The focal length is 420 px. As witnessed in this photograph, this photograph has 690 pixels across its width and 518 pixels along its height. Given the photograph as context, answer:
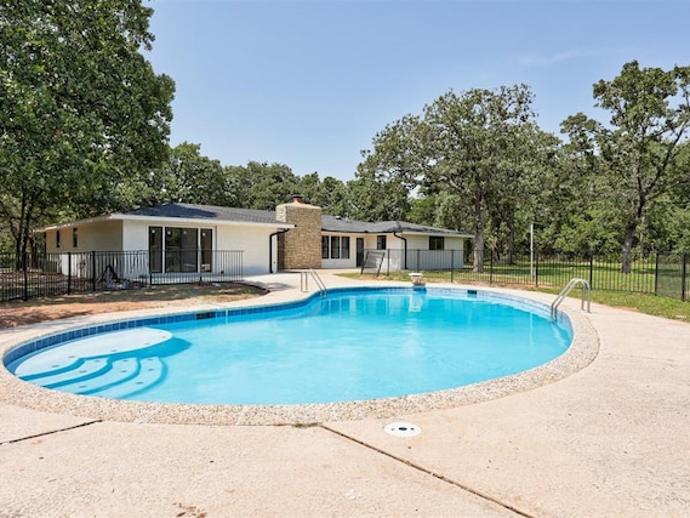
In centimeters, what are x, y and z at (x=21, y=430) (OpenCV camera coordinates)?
(-248, 131, 327)

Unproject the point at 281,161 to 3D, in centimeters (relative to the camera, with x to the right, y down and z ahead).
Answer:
(-801, -1238, 5344)

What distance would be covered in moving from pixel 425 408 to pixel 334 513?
169cm

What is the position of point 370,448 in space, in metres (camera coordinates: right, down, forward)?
(0.18, 1.32, 2.92)

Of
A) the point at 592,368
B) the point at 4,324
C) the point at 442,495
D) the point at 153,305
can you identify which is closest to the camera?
the point at 442,495

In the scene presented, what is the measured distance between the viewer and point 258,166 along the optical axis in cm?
5294

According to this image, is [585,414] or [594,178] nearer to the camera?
[585,414]

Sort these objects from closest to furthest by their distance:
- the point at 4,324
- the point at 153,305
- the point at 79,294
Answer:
the point at 4,324 → the point at 153,305 → the point at 79,294

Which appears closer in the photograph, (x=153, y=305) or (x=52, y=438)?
(x=52, y=438)

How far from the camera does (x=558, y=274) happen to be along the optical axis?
2053 cm

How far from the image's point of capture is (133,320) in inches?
347

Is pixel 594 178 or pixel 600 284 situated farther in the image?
pixel 594 178

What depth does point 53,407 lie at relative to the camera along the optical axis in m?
3.73

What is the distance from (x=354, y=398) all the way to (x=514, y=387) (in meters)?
2.29

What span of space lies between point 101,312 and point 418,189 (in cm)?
1872

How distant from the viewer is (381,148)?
22288 mm

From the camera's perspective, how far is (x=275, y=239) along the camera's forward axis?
21019 mm

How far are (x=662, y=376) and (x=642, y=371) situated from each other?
8.3 inches

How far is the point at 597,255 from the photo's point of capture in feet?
110

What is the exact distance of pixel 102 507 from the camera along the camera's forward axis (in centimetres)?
224

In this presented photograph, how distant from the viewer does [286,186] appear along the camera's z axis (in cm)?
4662

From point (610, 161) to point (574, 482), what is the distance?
25091mm

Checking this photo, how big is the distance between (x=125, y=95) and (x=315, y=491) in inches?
535
